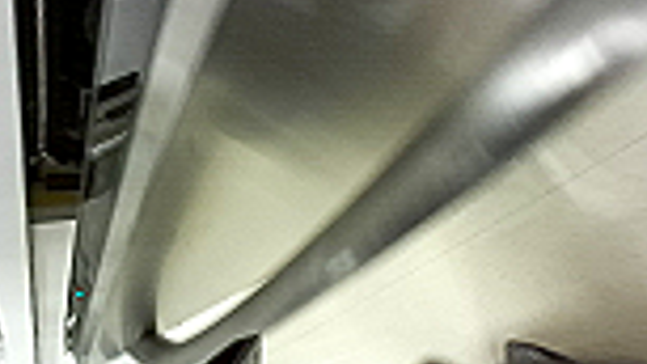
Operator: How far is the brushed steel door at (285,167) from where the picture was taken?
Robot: Roughly 9.2 in
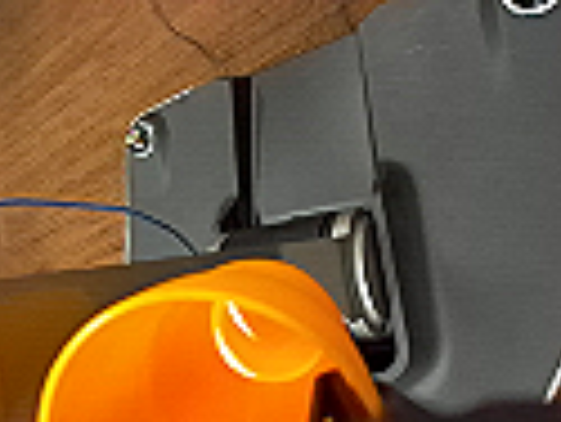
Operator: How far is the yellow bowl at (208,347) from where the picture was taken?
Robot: Roughly 6.4 in
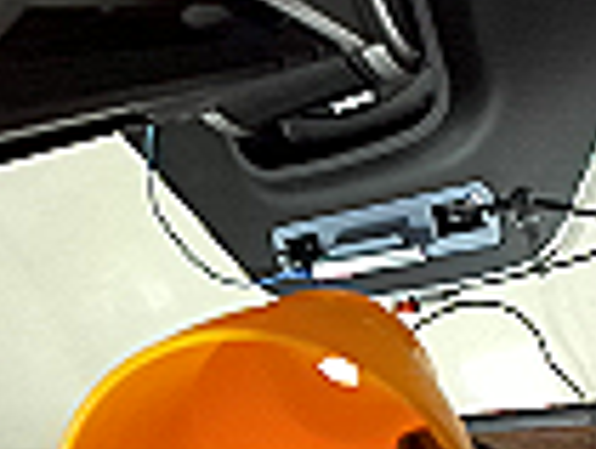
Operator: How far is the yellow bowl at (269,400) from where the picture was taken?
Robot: Roughly 7.1 in
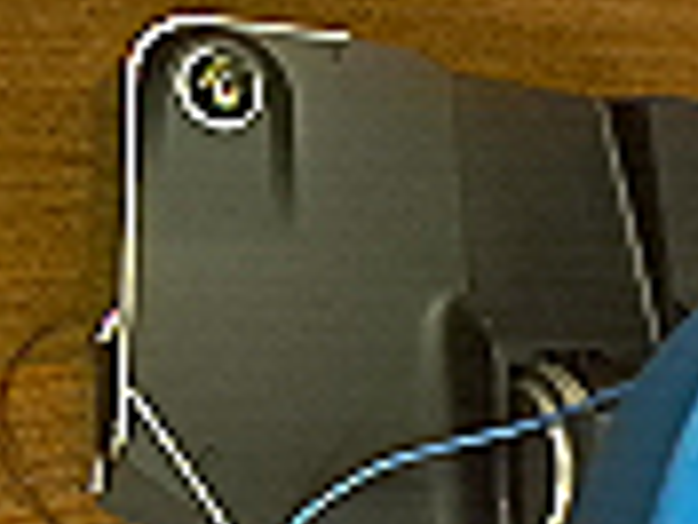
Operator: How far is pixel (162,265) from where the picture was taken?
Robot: Roughly 17.6 in
